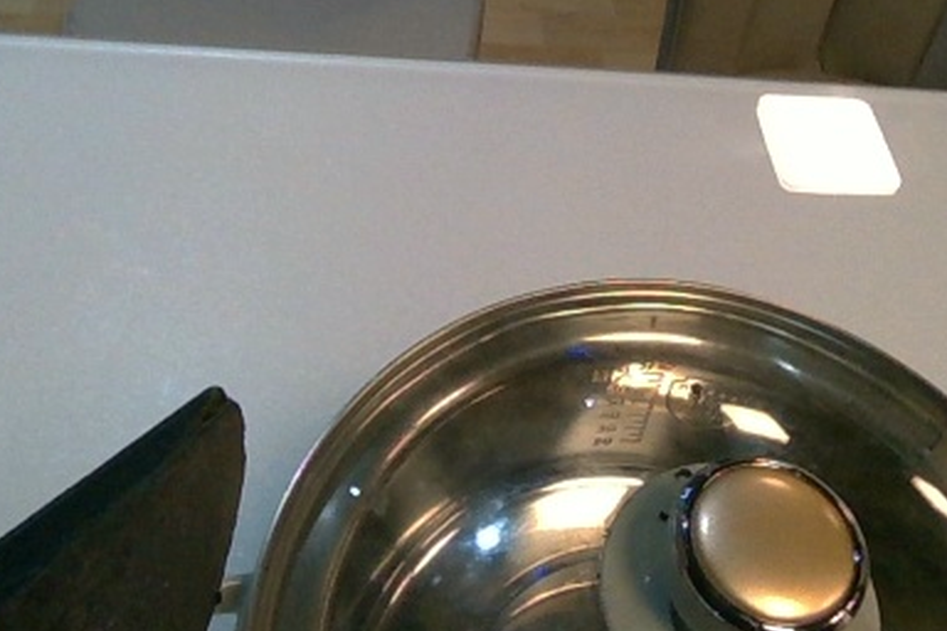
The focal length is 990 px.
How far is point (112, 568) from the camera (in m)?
0.076
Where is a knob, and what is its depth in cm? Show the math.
Position in the image: (768, 548)
Opposite edges: (679, 563), (866, 563)
Size in pixels = 866 - 679 = 187 px
Physical size ~ 4.3 cm
Distance = focal length * physical size / size in pixels = 990 * 4.3 / 187 = 22.8 cm
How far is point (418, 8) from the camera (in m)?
1.210
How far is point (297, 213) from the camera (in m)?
0.553
